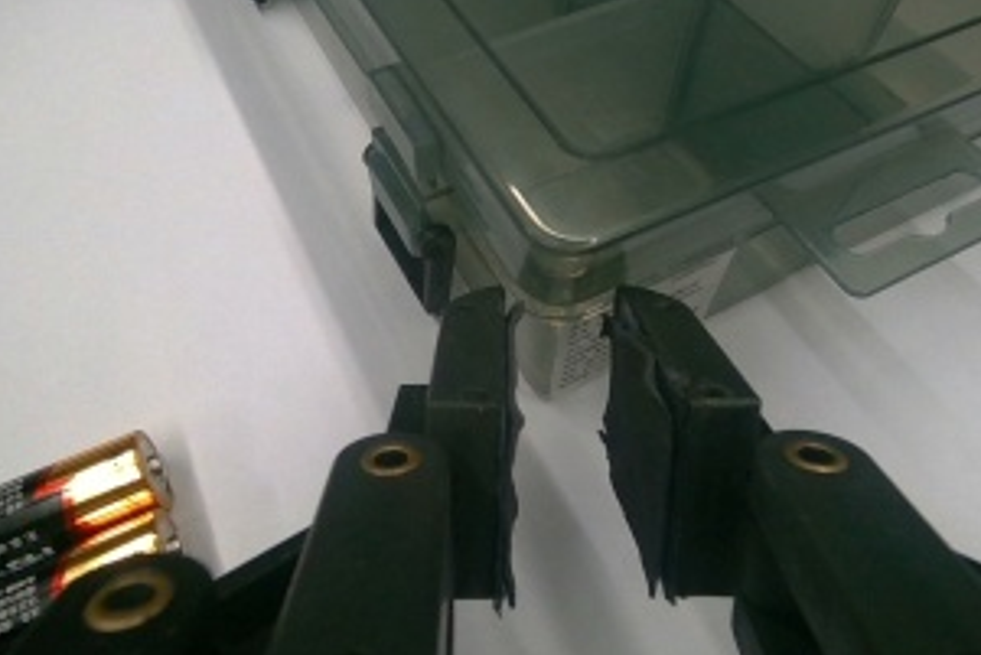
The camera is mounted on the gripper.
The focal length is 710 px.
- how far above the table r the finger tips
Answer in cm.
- about 2.5 cm
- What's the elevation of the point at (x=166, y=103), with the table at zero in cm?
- about 0.0 cm
